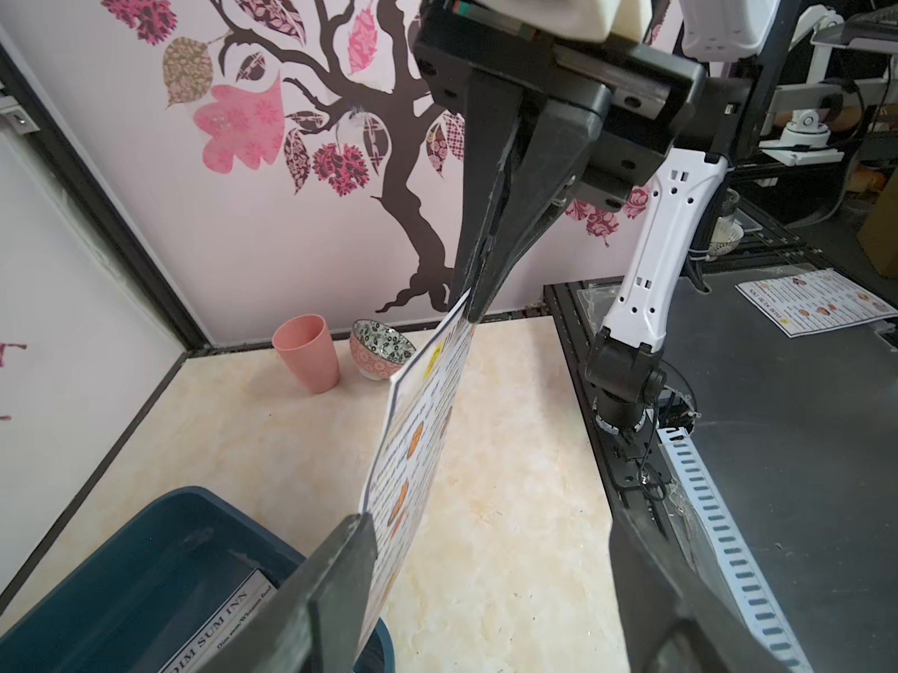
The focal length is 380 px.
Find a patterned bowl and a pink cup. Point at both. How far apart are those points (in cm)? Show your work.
Patterned bowl: at (380, 349), depth: about 63.7 cm
Pink cup: at (302, 342), depth: about 62.1 cm
Difference in the image plane: about 12.6 cm
Depth difference = 63.7 - 62.1 = 1.6 cm
Total distance = sqrt(difference in the image plane^2 + depth difference^2) = sqrt(12.6^2 + 1.6^2) = 12.7 cm
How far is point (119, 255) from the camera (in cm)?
65.5
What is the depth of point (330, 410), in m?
0.610
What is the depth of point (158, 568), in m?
0.435
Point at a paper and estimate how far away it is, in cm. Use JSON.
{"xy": [815, 302], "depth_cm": 69.7}
